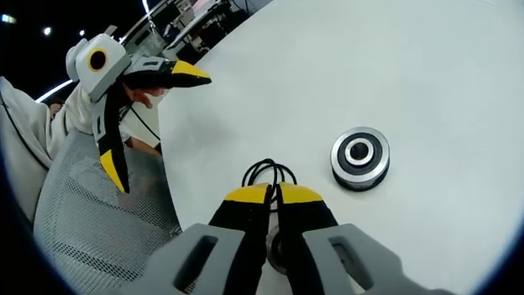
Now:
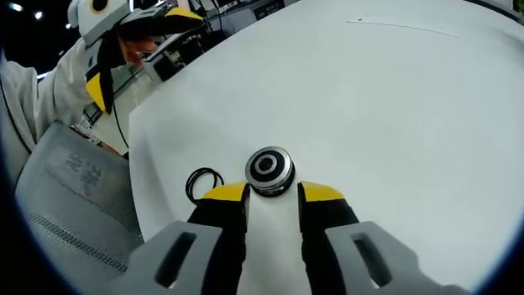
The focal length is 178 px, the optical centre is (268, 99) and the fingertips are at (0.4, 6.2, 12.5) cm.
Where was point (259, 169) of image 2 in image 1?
[351, 157]
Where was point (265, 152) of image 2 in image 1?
[355, 135]
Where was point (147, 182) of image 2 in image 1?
[186, 182]
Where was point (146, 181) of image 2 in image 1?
[185, 179]
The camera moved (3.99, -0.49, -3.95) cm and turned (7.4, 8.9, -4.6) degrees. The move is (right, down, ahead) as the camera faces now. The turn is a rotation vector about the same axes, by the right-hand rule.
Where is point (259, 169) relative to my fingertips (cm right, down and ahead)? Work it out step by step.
Same point in image 1: (351, 157)
Lens distortion: too large to triangulate
Estimated depth ≈ 14.0 cm
Right of the camera ≈ -0.7 cm
Down from the camera ≈ 5.8 cm
Offset = (right, down, depth) - fingertips = (-0.7, 5.8, 14.0) - (0.4, 6.2, 12.5) = (-1.1, -0.4, 1.5) cm
Between the fingers? maybe
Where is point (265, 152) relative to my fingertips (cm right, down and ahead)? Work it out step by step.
Same point in image 1: (355, 135)
Lens distortion: too large to triangulate
Estimated depth ≈ 15.3 cm
Right of the camera ≈ -0.2 cm
Down from the camera ≈ 4.7 cm
Offset = (right, down, depth) - fingertips = (-0.2, 4.7, 15.3) - (0.4, 6.2, 12.5) = (-0.6, -1.5, 2.8) cm
Between the fingers? no
